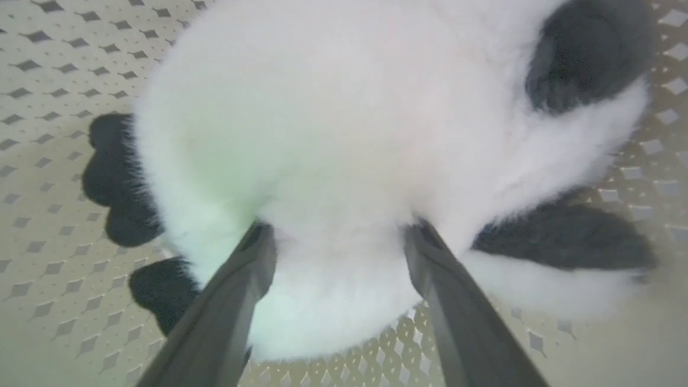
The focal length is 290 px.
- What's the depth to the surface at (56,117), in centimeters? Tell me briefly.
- The z-distance from the camera to the surface at (56,117) is 13.9cm.
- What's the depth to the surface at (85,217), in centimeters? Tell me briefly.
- The z-distance from the camera to the surface at (85,217) is 15.7cm.
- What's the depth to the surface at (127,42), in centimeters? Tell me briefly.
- The z-distance from the camera to the surface at (127,42) is 14.3cm.
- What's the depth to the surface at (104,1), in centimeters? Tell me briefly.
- The z-distance from the camera to the surface at (104,1) is 11.8cm.
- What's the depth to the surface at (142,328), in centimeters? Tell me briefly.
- The z-distance from the camera to the surface at (142,328) is 15.2cm.
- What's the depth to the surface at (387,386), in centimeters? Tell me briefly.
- The z-distance from the camera to the surface at (387,386) is 13.7cm.
